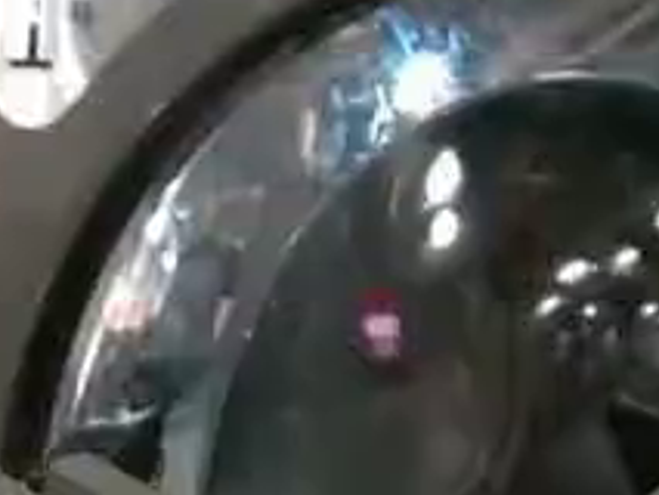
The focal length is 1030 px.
Could you work out the distance between the spot at (x=239, y=301) and the door @ (x=502, y=292)?
A. 162 millimeters B. 235 millimeters C. 340 millimeters D. 111 millimeters
-> A
the depth at the door @ (x=502, y=292)?
A. 1489 millimeters B. 575 millimeters C. 925 millimeters
-> B
distance from the spot at (x=527, y=78) to the spot at (x=533, y=493)?
A. 1006 millimeters B. 226 millimeters C. 477 millimeters D. 107 millimeters
-> B
